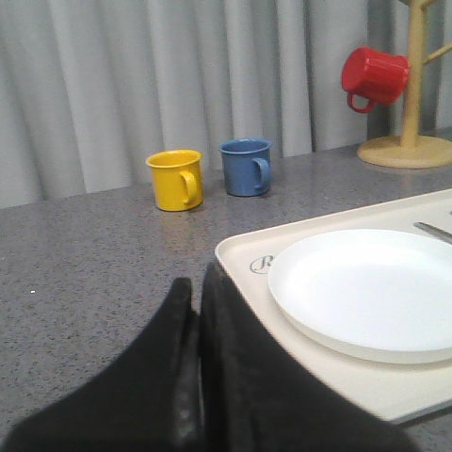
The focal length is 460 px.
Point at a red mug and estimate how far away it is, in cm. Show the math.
Location: (375, 74)
Opposite edges: (342, 74), (402, 89)
Span in the image = sqrt((402 - 342)^2 + (89 - 74)^2) = 62 px
Physical span ≈ 9.2 cm
Depth = focal length * physical span / span in the image = 460 * 9.2 / 62 = 68.3 cm
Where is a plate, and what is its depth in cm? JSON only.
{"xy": [380, 296], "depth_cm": 39.8}
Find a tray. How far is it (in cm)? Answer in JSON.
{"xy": [399, 393], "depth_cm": 30.2}
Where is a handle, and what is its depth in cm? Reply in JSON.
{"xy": [264, 165], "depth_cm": 62.9}
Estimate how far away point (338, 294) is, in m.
0.406
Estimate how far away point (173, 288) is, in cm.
11.5
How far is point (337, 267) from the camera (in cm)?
44.7
